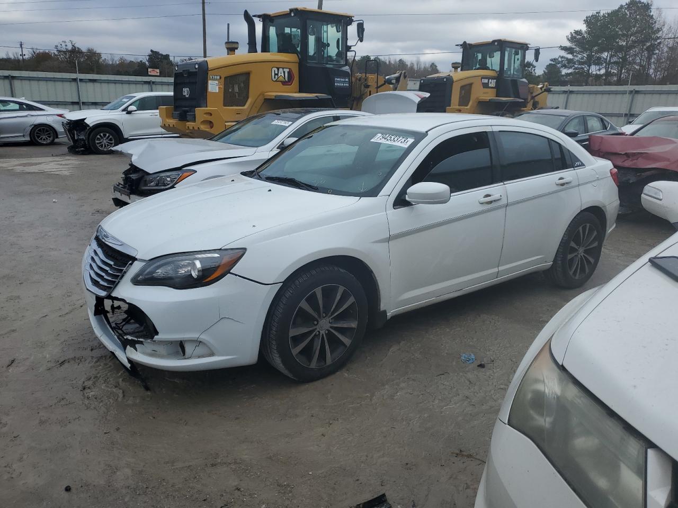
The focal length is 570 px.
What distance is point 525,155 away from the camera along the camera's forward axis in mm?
4773

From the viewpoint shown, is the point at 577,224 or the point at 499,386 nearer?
the point at 499,386

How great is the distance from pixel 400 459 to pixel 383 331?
156cm

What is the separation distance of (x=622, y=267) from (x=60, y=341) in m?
5.51

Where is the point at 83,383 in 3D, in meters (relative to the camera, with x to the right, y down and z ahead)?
(-1.59, 0.81, 3.58)

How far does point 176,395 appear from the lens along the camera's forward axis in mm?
3502

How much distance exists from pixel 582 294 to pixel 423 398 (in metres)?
1.32

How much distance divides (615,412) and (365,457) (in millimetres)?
1756

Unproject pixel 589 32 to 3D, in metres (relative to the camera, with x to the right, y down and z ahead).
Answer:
(18.97, -16.80, 43.56)

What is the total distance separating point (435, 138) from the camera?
4.20 meters

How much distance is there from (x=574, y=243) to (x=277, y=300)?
10.1 ft

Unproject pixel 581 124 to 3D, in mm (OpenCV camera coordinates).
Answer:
(4757, -2547, 11258)

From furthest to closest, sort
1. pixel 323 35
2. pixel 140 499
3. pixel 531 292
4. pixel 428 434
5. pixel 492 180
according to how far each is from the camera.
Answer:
pixel 323 35, pixel 531 292, pixel 492 180, pixel 428 434, pixel 140 499

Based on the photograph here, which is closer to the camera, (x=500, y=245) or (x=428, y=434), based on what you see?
(x=428, y=434)

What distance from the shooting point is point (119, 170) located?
499 inches

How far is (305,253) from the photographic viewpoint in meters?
3.37

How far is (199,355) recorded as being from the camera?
3.22 m

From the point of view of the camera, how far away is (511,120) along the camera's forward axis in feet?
16.3

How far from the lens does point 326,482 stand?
2.76 meters

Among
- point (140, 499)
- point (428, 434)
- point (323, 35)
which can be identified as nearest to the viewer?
point (140, 499)

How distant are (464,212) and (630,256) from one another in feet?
11.6

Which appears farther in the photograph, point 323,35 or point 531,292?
point 323,35

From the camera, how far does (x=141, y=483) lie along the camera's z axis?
2.74m
